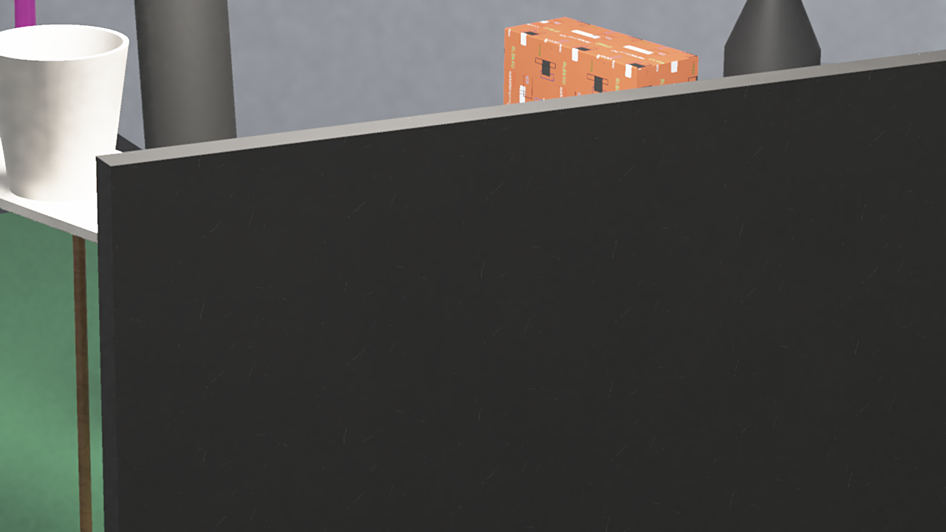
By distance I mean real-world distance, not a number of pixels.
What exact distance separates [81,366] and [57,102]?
7.46 inches

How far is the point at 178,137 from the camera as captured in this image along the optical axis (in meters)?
2.23

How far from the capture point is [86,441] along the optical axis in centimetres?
207.4

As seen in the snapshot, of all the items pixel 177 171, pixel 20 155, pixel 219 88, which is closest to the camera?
pixel 177 171

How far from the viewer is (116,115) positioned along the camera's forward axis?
1.98 metres

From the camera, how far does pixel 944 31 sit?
531.9 centimetres

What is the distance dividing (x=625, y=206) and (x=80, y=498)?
0.49 metres

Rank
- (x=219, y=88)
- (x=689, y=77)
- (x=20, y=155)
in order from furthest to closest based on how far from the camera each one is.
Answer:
(x=689, y=77) → (x=219, y=88) → (x=20, y=155)

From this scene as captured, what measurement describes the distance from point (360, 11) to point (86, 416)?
11.756 ft

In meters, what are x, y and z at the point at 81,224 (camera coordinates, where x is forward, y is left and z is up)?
(1.937, 0.225, 0.024)

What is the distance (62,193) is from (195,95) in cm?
26.9

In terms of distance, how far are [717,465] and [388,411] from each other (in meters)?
0.21

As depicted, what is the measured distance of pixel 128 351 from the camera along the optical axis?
164.4 cm

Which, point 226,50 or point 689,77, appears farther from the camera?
point 689,77

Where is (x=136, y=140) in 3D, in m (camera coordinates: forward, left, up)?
(5.811, 0.582, 0.218)

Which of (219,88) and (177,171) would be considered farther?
(219,88)

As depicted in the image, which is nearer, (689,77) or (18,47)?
(18,47)

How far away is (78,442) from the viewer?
207.5 cm

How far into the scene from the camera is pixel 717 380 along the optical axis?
5.957ft

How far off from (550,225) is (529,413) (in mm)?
102

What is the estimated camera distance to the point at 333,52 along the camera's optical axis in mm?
5650

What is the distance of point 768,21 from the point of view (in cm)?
260.7

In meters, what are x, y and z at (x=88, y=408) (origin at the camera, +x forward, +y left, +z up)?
(2.069, 0.237, -0.088)
